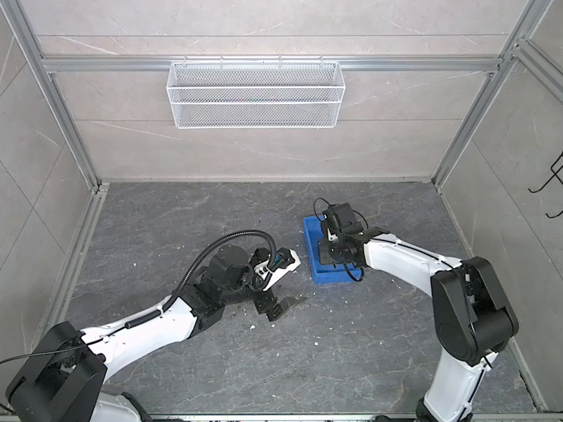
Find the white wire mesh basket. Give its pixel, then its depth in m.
(280, 99), 0.901 m
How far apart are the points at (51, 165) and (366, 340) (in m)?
0.974
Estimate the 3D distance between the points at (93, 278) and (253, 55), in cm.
73.6
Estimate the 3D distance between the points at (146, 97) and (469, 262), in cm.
88.8
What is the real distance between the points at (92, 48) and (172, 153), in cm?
38.0
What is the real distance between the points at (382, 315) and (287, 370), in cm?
28.9
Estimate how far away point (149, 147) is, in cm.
116.0
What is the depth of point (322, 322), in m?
0.920
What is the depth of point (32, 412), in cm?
43.0
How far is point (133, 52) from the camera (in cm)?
92.8
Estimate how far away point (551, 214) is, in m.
0.783
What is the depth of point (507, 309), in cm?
51.5
